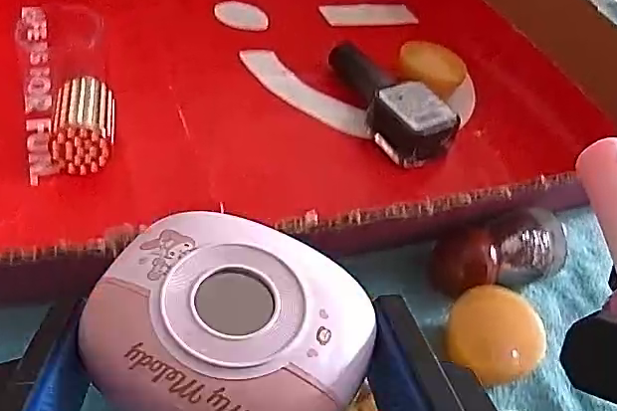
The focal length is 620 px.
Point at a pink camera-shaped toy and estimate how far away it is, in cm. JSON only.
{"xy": [227, 359], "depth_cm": 9.4}
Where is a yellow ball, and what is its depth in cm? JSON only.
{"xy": [496, 336], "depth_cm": 18.5}
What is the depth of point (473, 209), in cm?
20.6
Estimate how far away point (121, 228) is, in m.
0.220
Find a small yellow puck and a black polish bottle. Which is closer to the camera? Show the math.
Small yellow puck: pixel (433, 63), depth ≈ 31.0 cm
Black polish bottle: pixel (396, 104), depth ≈ 26.7 cm
Comparison: 26.7 < 31.0
Closer: black polish bottle
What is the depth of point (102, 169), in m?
0.241
